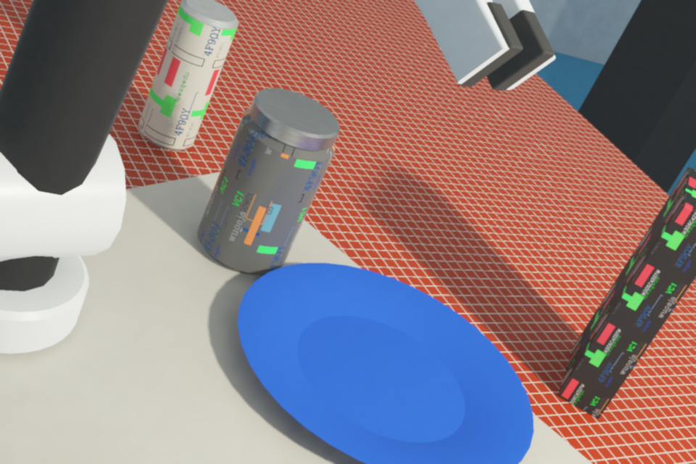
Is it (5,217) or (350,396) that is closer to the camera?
(5,217)

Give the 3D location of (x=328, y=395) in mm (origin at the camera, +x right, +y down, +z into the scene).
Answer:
(-14, 117, 789)

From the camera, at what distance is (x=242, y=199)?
2.773ft

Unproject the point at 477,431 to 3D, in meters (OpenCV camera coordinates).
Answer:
(0.096, 0.148, 0.818)

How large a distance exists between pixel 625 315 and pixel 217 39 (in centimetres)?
41.3

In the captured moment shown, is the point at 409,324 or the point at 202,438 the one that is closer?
the point at 202,438

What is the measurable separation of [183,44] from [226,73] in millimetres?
245

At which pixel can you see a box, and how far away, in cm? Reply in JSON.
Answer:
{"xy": [635, 304], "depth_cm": 86.8}

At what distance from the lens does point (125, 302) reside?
791mm

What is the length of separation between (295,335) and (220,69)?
27.7cm

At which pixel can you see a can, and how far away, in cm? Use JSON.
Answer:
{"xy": [187, 73], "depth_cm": 96.1}

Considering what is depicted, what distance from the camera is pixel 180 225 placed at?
0.904m

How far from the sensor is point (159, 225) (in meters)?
0.891

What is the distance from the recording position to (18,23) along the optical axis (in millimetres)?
1096

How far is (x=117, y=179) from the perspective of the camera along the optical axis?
0.691m

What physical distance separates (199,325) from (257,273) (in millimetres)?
91

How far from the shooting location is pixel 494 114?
4.662 feet

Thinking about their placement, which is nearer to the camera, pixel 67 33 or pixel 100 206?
pixel 67 33

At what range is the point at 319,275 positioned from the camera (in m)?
0.897
